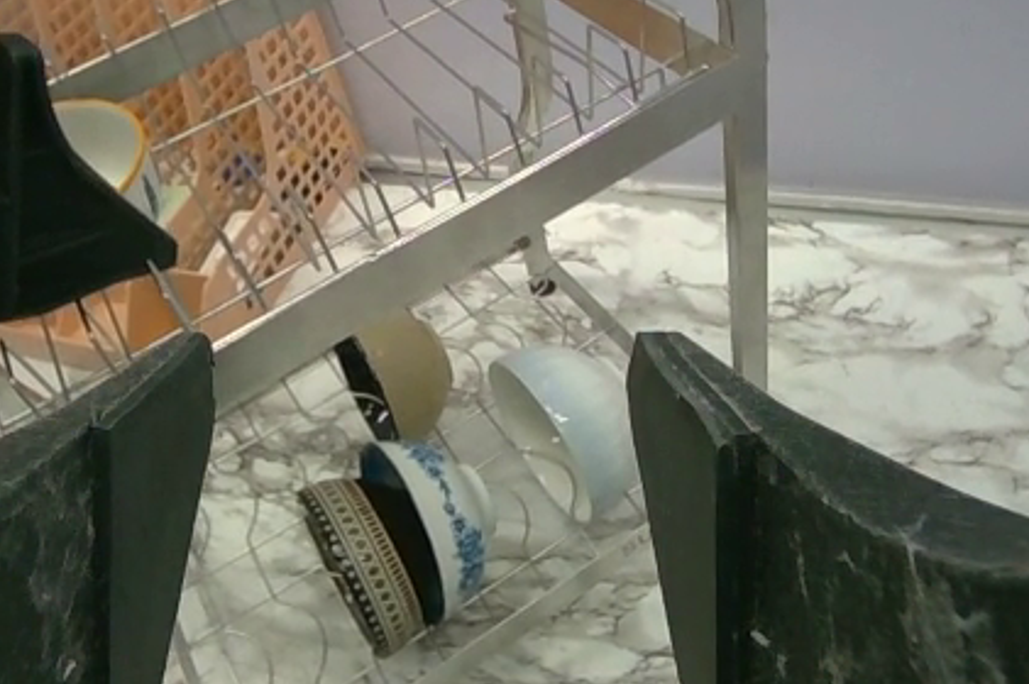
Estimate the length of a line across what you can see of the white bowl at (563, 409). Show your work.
Actual size: about 10.7 cm
Opposite edges: (524, 350), (625, 494)
Size in pixels = sqrt((625 - 524)^2 + (494 - 350)^2) = 176 px
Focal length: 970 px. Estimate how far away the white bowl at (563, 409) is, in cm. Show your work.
Depth = focal length * actual size / size in pixels = 970 * 10.7 / 176 = 59.0 cm
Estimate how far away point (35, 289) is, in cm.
35.3
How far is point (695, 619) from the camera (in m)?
0.112
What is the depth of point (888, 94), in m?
0.762
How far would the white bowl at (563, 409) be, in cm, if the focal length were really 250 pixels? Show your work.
Depth = focal length * actual size / size in pixels = 250 * 10.7 / 176 = 15.2 cm
